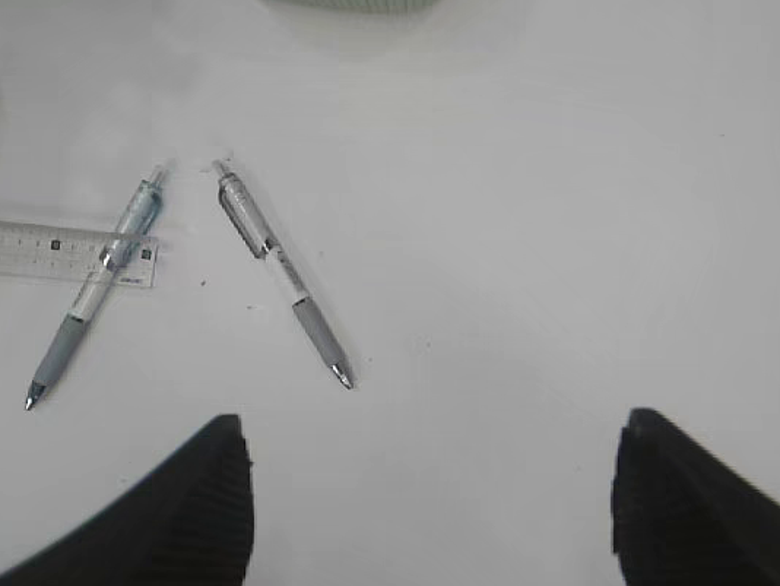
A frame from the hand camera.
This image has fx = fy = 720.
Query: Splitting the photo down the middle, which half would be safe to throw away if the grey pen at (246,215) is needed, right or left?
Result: Right.
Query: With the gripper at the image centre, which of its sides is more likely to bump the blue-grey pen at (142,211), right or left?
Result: Left.
